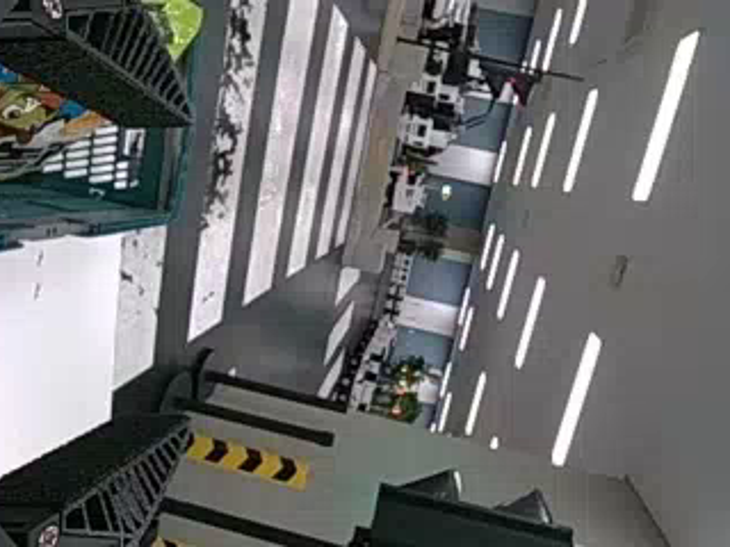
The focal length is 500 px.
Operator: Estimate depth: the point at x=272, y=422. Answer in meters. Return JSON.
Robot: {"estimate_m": 2.53}
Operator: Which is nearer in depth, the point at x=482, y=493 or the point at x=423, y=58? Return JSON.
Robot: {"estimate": "point at x=482, y=493"}
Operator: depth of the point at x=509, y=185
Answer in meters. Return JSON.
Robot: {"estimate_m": 11.00}
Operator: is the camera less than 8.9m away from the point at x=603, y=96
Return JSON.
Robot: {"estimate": true}
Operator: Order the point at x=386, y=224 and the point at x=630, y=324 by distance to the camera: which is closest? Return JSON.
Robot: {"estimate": "point at x=630, y=324"}
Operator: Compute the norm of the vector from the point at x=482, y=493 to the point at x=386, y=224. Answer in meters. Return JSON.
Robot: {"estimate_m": 7.12}
